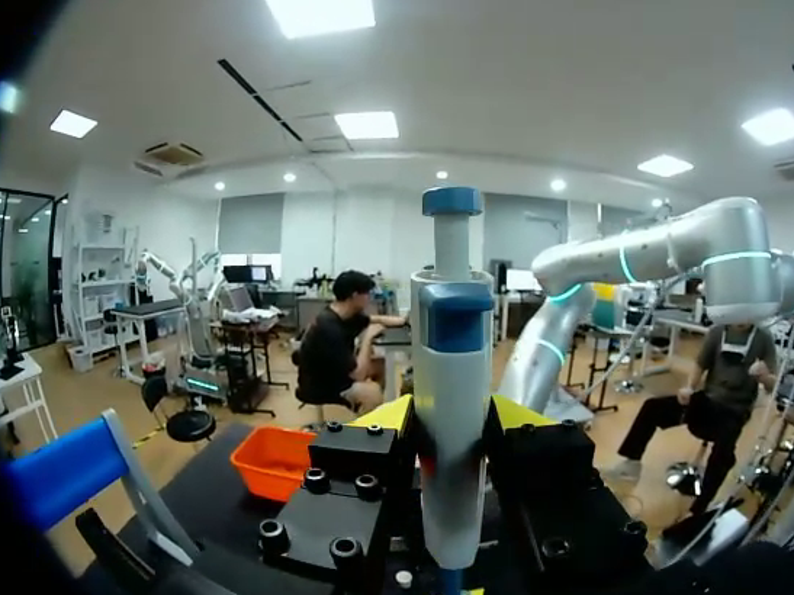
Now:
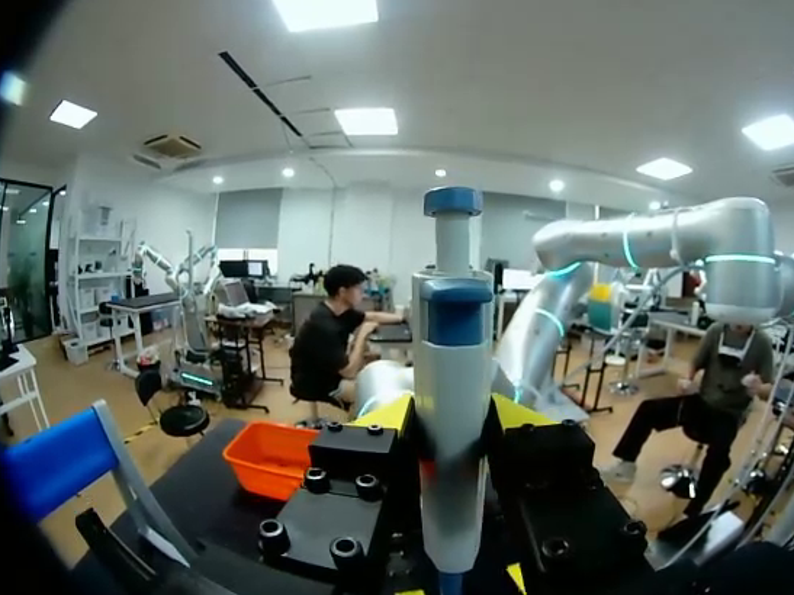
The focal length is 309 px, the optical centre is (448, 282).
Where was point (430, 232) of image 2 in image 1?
[429, 233]
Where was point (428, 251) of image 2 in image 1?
[427, 252]
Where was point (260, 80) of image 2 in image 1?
[259, 86]
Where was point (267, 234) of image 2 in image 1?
[270, 239]
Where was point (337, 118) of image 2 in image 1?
[337, 122]
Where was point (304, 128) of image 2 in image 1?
[304, 133]
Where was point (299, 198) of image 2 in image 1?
[301, 202]
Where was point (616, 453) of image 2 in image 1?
[621, 452]
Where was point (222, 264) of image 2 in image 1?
[226, 270]
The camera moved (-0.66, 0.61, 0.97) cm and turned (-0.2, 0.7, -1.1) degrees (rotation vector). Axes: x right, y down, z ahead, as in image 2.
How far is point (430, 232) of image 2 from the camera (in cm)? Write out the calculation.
Same point in image 1: (429, 233)
Lens distortion: small
With the camera's turn undone = (429, 233) rotated by (0.2, -0.7, 1.1) degrees = (426, 231)
Disparity in x = 426 - 430 = -4 px, too small to triangulate
Depth by eye ≈ 526.9 cm
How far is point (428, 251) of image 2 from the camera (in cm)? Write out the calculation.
Same point in image 1: (427, 252)
Lens distortion: small
With the camera's turn undone = (427, 252) rotated by (0.2, -0.7, 1.1) degrees = (424, 250)
Disparity in x = 424 - 428 = -4 px, too small to triangulate
Depth by eye ≈ 527.5 cm
